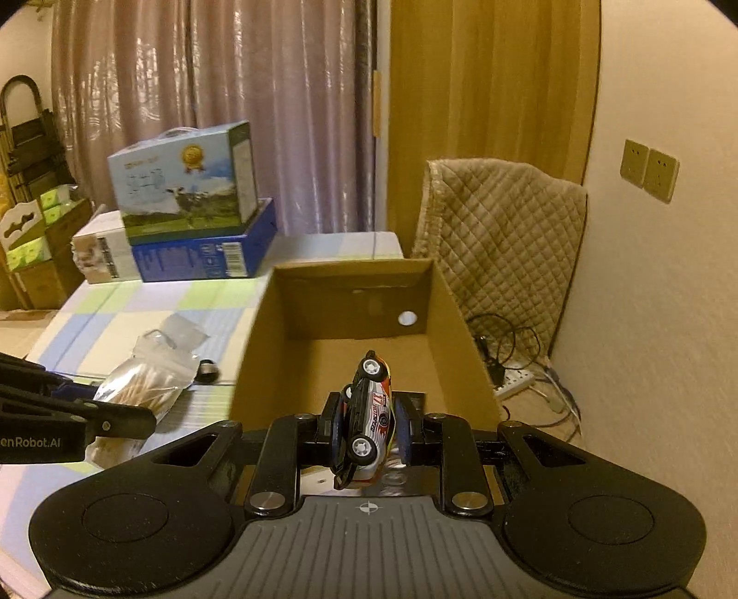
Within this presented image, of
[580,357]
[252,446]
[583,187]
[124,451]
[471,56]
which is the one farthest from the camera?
[580,357]

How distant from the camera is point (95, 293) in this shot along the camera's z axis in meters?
0.61

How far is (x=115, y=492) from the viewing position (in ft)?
0.16

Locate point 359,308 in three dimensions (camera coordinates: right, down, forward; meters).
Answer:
(-0.012, -0.016, 0.472)

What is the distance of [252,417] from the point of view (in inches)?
11.73

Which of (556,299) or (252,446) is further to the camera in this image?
(556,299)

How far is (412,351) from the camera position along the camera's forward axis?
487 mm

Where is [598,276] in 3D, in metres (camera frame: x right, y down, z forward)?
(0.546, -0.103, 0.683)

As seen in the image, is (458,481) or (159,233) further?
(159,233)

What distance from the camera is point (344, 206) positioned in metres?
1.53

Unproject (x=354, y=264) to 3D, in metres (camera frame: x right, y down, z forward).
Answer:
(-0.017, -0.070, 0.431)

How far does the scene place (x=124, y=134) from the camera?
4.101 ft

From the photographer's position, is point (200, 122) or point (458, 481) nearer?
point (458, 481)

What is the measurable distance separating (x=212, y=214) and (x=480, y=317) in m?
0.66

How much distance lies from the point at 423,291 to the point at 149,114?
5.529 feet

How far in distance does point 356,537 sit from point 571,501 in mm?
41

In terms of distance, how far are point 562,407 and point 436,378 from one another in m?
0.54

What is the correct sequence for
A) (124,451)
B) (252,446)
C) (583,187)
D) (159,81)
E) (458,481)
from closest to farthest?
(458,481), (252,446), (124,451), (583,187), (159,81)

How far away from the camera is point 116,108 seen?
115.2 centimetres

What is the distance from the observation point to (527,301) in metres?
0.82

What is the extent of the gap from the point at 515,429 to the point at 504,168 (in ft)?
2.40

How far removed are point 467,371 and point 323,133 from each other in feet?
4.51

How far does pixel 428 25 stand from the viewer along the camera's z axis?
1.645 ft
